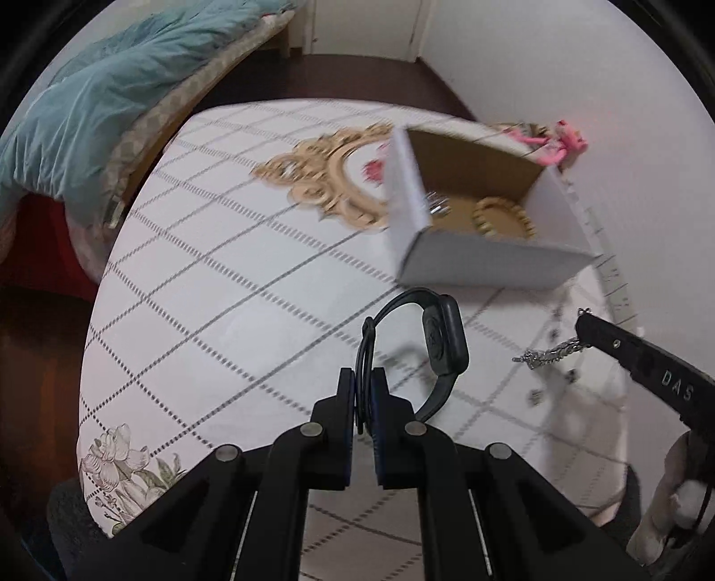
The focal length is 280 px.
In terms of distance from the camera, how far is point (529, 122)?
2.432 ft

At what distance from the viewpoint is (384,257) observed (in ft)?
0.723

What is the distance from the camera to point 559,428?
0.581ft

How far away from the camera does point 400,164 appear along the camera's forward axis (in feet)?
0.594

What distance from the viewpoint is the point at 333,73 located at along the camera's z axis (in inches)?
52.06

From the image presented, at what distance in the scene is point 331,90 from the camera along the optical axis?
119.1cm

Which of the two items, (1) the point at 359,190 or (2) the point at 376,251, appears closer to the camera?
(2) the point at 376,251

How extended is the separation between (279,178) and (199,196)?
3.31 inches

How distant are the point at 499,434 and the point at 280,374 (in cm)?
16.8

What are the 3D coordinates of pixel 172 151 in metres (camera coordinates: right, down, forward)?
(-0.242, -0.197, 0.251)

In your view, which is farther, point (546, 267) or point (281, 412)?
point (546, 267)

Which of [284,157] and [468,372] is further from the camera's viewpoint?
[284,157]

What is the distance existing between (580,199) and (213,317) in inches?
37.75

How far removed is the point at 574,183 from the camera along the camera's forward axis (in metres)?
0.607

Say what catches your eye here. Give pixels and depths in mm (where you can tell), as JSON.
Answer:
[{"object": "black smartwatch", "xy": [442, 344], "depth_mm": 122}, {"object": "chain", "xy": [553, 350]}, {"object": "white cardboard box", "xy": [487, 263], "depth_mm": 182}, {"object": "teal blanket", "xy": [111, 98]}]

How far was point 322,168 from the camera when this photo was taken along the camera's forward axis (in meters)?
0.257

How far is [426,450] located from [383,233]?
195mm

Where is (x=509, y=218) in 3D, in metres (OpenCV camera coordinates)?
(0.165, -0.094, 0.260)
